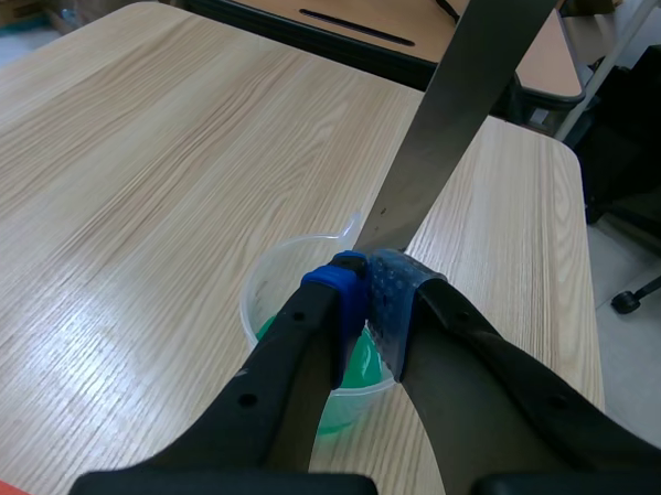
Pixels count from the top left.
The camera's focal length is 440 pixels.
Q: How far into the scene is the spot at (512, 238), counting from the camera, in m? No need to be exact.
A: 0.39 m
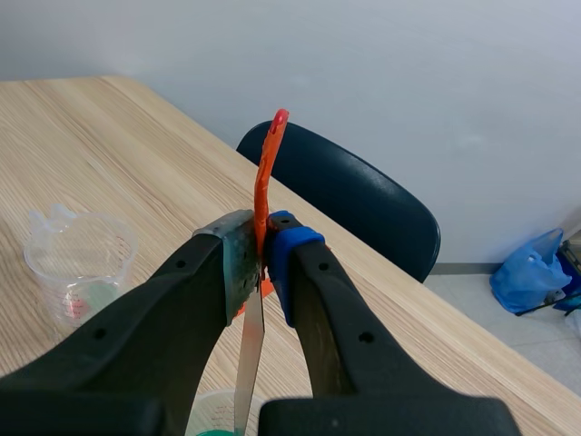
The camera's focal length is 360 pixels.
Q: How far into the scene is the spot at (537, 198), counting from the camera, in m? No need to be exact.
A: 1.52 m
